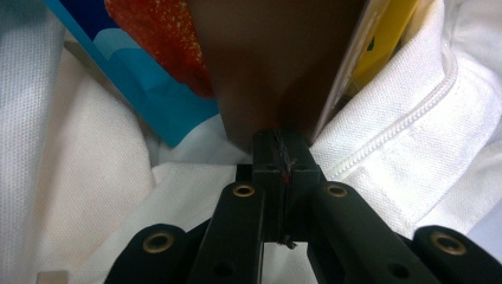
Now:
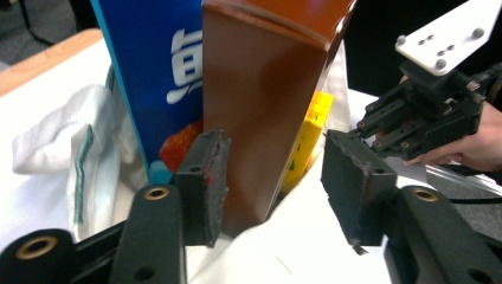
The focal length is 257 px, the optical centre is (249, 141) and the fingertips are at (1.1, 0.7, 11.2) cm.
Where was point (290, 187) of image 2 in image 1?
[361, 84]
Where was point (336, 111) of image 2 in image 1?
out of view
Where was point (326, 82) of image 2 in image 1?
out of view
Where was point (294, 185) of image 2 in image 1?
[369, 78]
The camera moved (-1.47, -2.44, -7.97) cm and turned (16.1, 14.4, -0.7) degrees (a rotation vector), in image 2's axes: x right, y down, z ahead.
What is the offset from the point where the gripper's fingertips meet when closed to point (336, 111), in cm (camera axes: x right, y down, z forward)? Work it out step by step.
Same point in image 1: out of view, so can't triangulate
Depth ≈ 28.2 cm
Right of the camera = (x − centre x) × depth ÷ focal length = (336 − 249) × 28.2 ÷ 257 = 9.5 cm
Down from the camera = (y − centre y) × depth ÷ focal length = (111 − 141) × 28.2 ÷ 257 = -3.3 cm
Offset = (right, down, depth) − fingertips = (9.5, -3.3, 28.2) − (1.1, 0.7, 11.2) = (8.4, -4.0, 17.0) cm
Between the fingers? no
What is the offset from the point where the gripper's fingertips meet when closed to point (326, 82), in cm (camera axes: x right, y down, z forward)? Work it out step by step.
Same point in image 1: out of view, so can't triangulate
Depth ≈ 28.4 cm
Right of the camera = (x − centre x) × depth ÷ focal length = (326 − 249) × 28.4 ÷ 257 = 8.5 cm
Down from the camera = (y − centre y) × depth ÷ focal length = (82 − 141) × 28.4 ÷ 257 = -6.5 cm
Offset = (right, down, depth) − fingertips = (8.5, -6.5, 28.4) − (1.1, 0.7, 11.2) = (7.4, -7.2, 17.2) cm
Between the fingers? no
